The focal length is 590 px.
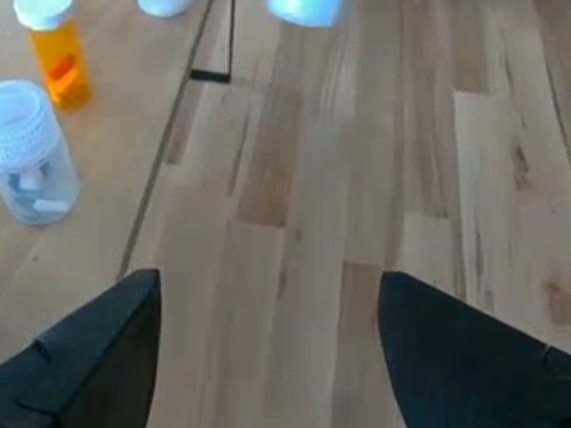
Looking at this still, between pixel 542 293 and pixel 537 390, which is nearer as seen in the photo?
pixel 537 390

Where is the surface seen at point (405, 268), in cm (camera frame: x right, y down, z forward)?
(8.6, 3.9, 43.8)

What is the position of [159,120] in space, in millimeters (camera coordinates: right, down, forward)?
(-67, -50, 303)

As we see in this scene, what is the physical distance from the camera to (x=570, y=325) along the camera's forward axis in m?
0.42

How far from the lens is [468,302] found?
0.43 metres

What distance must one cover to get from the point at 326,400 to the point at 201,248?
138mm

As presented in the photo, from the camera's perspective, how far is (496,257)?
1.477ft

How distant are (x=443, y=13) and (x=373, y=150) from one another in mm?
208

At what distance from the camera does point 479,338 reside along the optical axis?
3.18 inches

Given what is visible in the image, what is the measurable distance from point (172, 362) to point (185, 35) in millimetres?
208

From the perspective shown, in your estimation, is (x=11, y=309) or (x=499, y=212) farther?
(x=499, y=212)

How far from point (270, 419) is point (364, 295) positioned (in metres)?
0.11

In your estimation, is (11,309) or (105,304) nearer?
(105,304)

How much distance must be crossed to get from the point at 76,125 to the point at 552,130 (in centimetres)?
41.1

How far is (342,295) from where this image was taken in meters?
0.42

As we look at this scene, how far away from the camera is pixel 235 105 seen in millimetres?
514

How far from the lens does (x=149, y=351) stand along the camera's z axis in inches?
3.59

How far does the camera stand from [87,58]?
32.4 centimetres

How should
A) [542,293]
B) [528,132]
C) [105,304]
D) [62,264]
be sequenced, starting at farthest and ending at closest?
[528,132], [542,293], [62,264], [105,304]

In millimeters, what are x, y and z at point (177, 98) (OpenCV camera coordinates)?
(-60, -64, 317)

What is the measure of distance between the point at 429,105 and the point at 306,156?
0.13 metres

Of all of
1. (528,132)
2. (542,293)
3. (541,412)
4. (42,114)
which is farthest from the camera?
(528,132)

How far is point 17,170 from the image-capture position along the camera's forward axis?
0.23m
